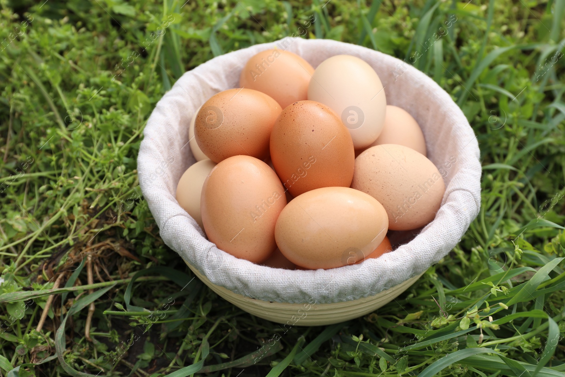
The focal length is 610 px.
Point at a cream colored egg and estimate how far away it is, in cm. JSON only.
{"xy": [330, 228], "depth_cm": 29.3}
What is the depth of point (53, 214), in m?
0.399
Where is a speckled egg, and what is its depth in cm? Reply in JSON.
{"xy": [311, 148], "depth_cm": 31.6}
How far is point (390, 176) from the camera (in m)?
0.327
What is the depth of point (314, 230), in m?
0.294
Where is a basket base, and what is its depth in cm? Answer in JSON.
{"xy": [308, 310], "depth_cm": 31.1}
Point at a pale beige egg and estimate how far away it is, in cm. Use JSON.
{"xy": [351, 95], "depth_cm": 34.6}
